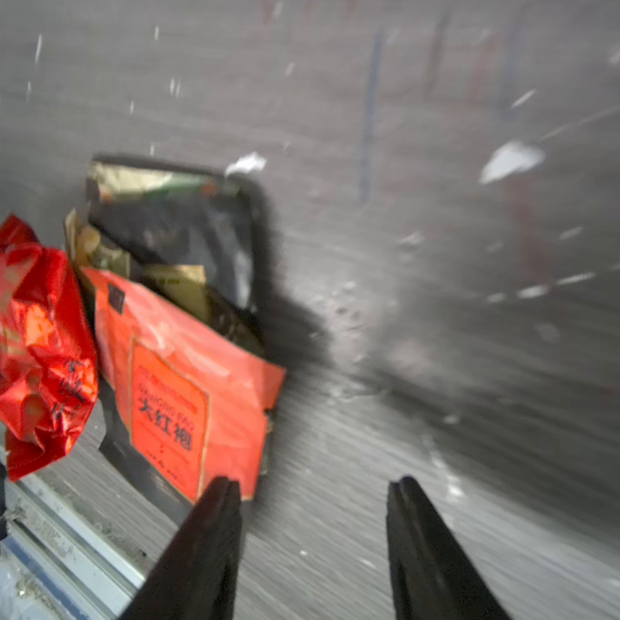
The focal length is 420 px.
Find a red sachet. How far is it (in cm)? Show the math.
Location: (34, 357)
Opposite edges: (0, 227), (61, 456)
Apparent span = sqrt((61 - 0)^2 + (456 - 227)^2) = 237 px
Real span ≈ 8.6 cm
Depth = focal length * real span / apparent span = 420 * 8.6 / 237 = 15.2 cm
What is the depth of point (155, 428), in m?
0.144
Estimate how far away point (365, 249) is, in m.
0.115
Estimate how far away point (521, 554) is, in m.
0.109
